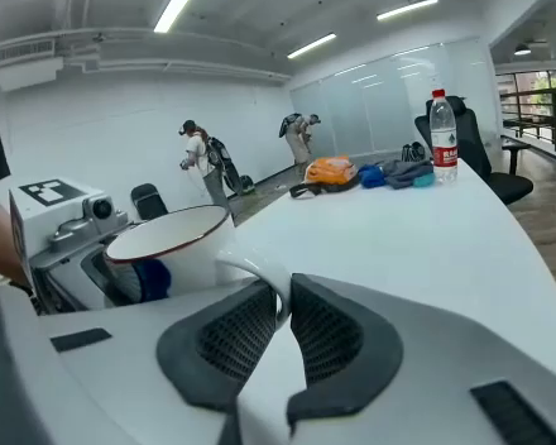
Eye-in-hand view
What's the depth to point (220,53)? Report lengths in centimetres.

Its depth is about 302.0cm.

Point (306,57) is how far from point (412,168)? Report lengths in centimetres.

Close to 583.6cm.

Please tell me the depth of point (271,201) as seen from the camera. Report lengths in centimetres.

The camera is 326.1cm from point (271,201).

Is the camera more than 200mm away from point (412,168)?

yes

